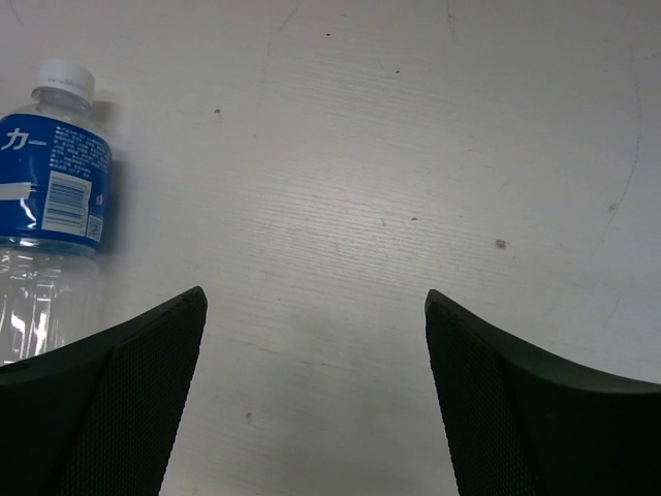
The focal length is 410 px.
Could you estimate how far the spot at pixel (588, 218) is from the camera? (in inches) Depth: 9.8 in.
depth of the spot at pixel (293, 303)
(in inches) The depth is 9.9 in.
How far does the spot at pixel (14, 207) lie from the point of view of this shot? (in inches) I'd estimate 8.2 in.
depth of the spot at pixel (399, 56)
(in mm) The spot at pixel (399, 56) sits about 274 mm away.
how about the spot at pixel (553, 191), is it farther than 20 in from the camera No.
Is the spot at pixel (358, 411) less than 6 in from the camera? No.
